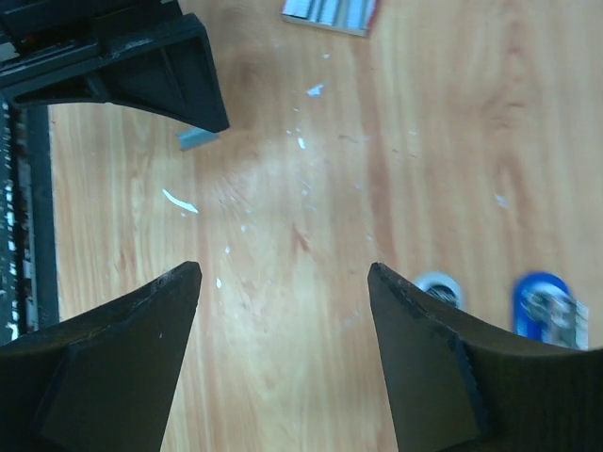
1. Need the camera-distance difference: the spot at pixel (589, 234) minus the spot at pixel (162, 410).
Approximately 0.146 m.
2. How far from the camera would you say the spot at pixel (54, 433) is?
Approximately 0.065 m.
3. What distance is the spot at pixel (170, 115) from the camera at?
Approximately 0.227 m.
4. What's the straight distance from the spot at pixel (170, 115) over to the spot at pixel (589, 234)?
Approximately 0.297 m.
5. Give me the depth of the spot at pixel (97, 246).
Approximately 0.297 m.
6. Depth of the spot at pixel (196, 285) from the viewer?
Approximately 0.147 m.
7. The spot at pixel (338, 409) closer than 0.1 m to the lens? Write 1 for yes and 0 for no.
0
